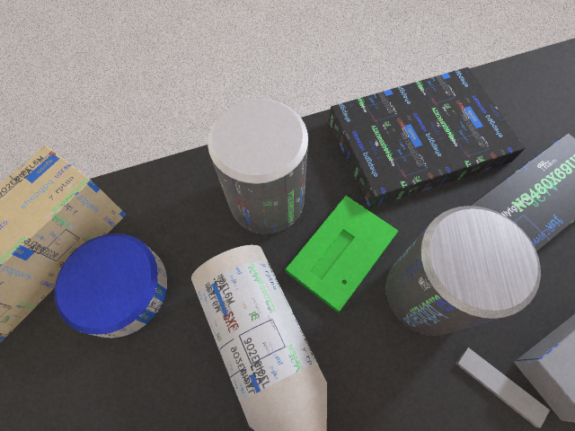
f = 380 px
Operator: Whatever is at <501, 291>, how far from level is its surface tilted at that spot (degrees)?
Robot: 0°
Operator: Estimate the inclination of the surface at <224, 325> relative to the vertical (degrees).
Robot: 53°
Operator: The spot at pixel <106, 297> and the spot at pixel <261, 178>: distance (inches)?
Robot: 6.4 inches
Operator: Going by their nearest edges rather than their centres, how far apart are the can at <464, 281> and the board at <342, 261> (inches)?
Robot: 0.5 inches
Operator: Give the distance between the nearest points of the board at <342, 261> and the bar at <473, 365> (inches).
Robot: 3.9 inches
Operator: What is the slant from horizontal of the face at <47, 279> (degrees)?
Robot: 90°
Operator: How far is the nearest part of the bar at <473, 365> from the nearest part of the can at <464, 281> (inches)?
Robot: 0.6 inches
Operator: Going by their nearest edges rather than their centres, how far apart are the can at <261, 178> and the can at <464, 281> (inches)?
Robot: 3.8 inches
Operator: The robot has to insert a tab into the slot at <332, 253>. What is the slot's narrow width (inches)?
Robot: 0.5 inches
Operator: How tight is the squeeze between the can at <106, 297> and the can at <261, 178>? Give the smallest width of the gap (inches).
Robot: 3.1 inches
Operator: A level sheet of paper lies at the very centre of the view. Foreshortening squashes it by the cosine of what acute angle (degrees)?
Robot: 23°
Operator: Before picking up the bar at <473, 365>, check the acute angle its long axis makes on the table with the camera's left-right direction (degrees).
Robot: 40°
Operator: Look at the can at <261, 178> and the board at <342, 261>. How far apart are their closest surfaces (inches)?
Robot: 0.9 inches
